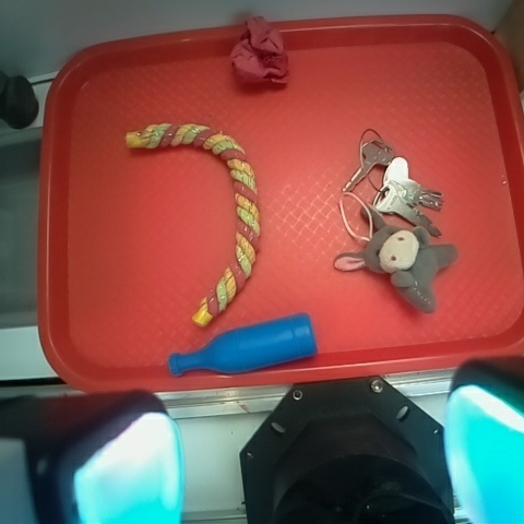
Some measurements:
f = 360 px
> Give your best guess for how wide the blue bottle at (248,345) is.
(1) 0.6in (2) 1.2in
(2) 1.2in
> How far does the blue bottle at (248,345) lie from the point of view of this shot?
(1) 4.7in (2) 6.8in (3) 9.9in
(3) 9.9in
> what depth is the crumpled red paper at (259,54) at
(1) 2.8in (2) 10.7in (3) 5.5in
(2) 10.7in
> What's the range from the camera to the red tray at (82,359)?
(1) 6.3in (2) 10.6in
(2) 10.6in
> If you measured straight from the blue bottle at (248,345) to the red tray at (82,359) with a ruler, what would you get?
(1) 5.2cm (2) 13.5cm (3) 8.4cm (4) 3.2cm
(2) 13.5cm
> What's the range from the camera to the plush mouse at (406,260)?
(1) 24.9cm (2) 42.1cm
(1) 24.9cm
